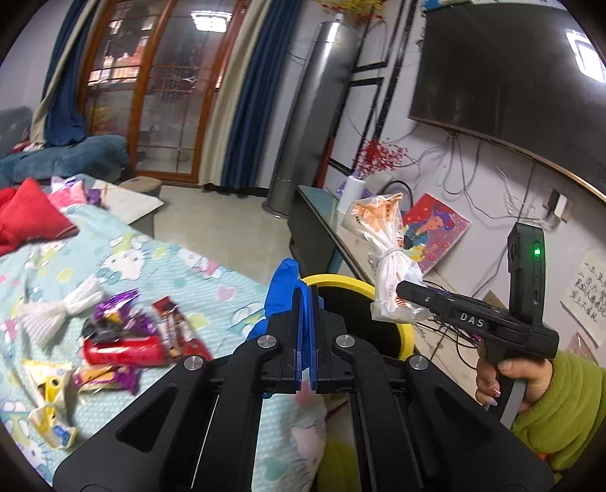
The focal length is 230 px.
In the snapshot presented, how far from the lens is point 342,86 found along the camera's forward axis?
1.627 metres

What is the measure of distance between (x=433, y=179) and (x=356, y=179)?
14.89 inches

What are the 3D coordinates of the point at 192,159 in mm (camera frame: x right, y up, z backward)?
(-1135, 837, -2109)

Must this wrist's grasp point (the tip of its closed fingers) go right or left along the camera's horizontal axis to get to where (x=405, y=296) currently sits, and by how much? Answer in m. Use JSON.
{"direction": "right", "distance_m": 0.103}

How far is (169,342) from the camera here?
0.206 m

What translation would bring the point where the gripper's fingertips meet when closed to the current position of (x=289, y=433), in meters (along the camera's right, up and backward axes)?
(-0.013, -0.155, -0.042)

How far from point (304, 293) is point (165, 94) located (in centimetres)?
256.9

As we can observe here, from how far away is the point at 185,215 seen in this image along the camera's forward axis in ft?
5.280

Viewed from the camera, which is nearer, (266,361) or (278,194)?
(266,361)

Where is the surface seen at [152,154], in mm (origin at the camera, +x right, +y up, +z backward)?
(-1588, 917, -1975)

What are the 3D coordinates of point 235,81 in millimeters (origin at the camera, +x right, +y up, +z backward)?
(-564, 1338, -1569)

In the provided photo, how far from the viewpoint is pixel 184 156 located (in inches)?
81.72

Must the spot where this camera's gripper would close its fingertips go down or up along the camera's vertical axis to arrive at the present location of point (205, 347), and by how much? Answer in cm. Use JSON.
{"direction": "down", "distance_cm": 8.5}

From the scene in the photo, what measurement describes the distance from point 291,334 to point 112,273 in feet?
1.120

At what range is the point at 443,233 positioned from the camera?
81.6cm

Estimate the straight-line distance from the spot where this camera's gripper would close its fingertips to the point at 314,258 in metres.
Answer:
0.997

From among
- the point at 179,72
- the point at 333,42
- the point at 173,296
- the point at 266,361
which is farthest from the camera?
the point at 179,72

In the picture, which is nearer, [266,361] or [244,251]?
[266,361]

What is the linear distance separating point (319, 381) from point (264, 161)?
7.389 ft

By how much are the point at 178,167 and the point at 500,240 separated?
103.68 inches

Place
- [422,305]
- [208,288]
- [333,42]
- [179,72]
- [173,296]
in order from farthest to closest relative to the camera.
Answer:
[179,72] > [333,42] > [208,288] > [173,296] > [422,305]

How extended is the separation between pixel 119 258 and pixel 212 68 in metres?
2.250

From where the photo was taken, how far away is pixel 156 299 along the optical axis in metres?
0.261

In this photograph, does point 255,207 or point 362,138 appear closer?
point 362,138

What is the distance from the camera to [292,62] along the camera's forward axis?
5.511 ft

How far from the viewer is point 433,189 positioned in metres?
0.933

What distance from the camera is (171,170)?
212.0cm
